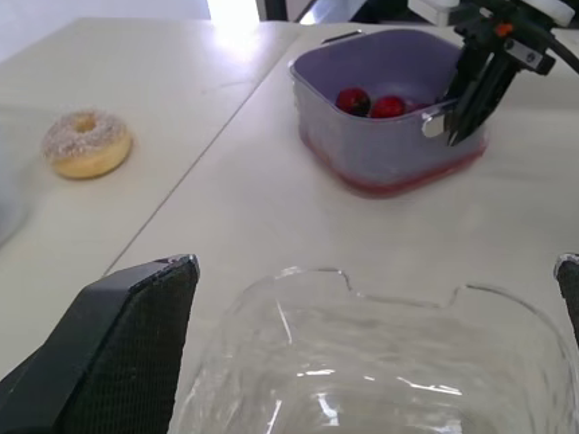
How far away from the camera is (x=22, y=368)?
65mm

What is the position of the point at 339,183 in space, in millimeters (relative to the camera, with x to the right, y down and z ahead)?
(42, -28, 438)

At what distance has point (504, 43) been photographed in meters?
0.330

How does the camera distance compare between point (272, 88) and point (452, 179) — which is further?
point (272, 88)

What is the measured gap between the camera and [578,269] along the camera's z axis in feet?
0.295

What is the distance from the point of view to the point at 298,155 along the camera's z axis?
480 mm

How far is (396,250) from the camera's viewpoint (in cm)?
36.6

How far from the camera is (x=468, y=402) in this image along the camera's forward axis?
0.886ft

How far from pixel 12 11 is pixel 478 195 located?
83.0 cm

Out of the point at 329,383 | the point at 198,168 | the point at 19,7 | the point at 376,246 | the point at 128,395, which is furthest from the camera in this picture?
the point at 19,7

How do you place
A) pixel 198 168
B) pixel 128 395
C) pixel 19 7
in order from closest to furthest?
1. pixel 128 395
2. pixel 198 168
3. pixel 19 7

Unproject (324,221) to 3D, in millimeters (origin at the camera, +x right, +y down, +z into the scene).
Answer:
(27, 3, 402)

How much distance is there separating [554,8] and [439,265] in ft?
0.584

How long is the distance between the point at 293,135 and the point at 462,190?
0.175 m

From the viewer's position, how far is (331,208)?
1.357 feet

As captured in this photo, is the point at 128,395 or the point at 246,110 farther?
the point at 246,110

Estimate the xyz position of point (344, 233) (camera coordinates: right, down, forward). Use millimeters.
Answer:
(41, 12, 389)

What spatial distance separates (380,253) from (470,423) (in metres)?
0.137

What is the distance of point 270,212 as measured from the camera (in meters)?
0.419

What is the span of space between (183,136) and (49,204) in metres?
0.139

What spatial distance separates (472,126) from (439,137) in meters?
0.025

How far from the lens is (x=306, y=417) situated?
276 millimetres

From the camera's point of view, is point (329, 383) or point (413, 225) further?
point (413, 225)
